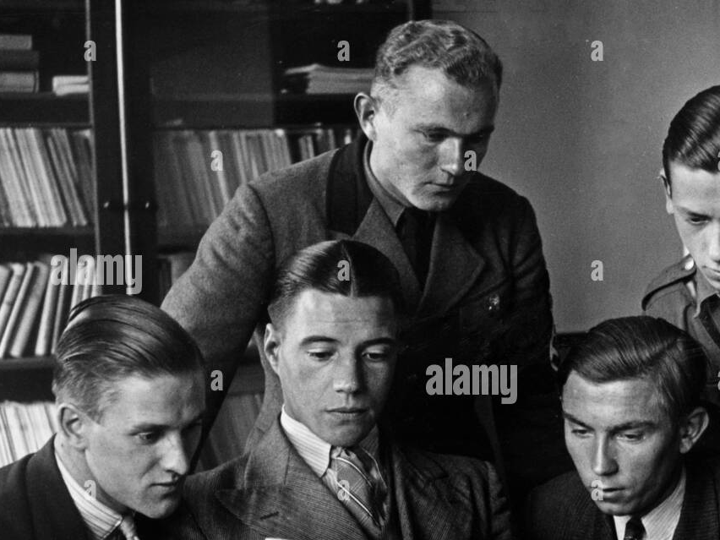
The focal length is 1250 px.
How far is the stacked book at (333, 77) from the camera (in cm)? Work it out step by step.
Edges: (282, 78), (373, 78)
Actual span ≈ 11.9 cm
Apparent span = 373 − 282 = 91 px
Depth = focal length × actual span / apparent span = 1250 × 11.9 / 91 = 163.5 cm
